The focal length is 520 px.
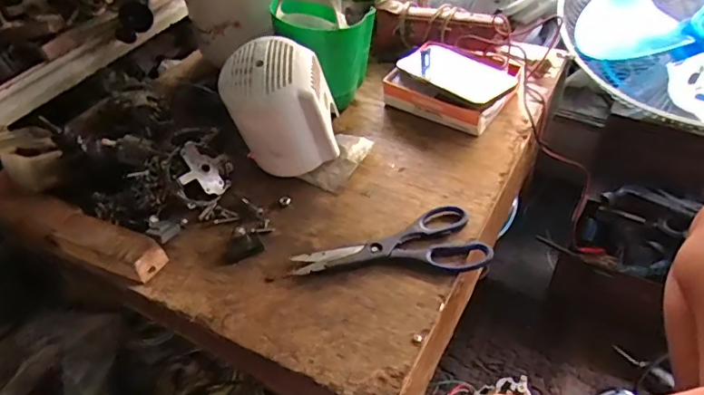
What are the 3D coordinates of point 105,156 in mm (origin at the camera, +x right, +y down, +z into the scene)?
(-296, -50, 628)

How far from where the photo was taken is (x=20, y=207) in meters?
0.639

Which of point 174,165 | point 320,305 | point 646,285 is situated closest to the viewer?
point 320,305

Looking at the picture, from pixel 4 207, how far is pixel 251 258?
1.103ft

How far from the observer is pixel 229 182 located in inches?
26.40

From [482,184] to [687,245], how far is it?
0.220 meters

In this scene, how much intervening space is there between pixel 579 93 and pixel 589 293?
1.319 feet

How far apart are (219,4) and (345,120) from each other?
25.3 centimetres

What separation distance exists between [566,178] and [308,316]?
0.684m

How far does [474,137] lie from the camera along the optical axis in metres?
0.697

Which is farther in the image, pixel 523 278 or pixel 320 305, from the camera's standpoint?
pixel 523 278

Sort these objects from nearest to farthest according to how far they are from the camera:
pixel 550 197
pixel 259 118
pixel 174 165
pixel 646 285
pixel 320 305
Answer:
pixel 320 305 < pixel 259 118 < pixel 174 165 < pixel 646 285 < pixel 550 197

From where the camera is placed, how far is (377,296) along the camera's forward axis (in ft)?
1.758

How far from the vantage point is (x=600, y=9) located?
889 mm

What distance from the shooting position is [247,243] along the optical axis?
1.893 ft

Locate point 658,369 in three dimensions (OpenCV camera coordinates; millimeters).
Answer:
(420, 236, 717)

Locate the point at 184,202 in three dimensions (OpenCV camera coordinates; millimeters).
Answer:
(-203, 6, 635)

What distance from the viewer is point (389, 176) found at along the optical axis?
2.186 ft

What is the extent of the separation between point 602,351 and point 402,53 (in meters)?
0.557

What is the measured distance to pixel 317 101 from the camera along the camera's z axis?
1.958ft

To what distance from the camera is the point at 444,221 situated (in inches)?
23.38

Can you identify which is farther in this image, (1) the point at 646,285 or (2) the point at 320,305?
(1) the point at 646,285

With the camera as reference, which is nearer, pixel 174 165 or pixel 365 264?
pixel 365 264
